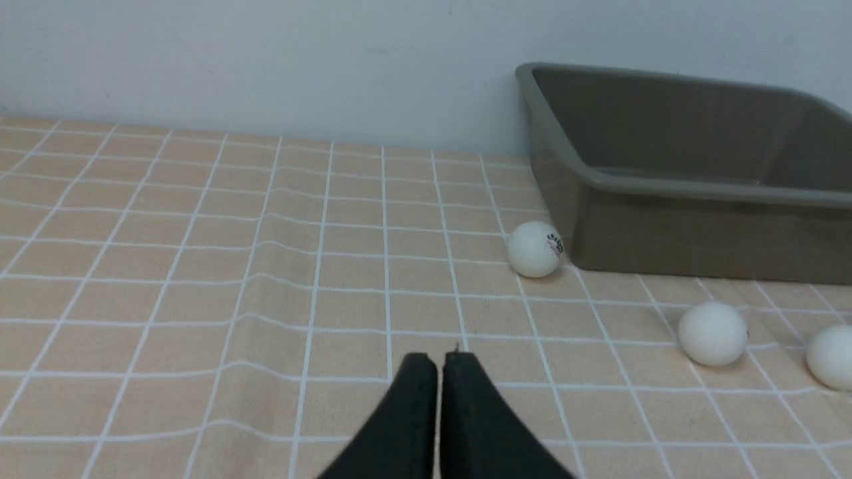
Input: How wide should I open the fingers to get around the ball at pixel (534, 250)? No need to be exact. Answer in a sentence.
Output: The estimated width of the ball at pixel (534, 250) is 4cm.
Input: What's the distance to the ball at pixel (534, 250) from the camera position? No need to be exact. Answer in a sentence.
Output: Looking through the camera, the ball at pixel (534, 250) is about 41cm away.
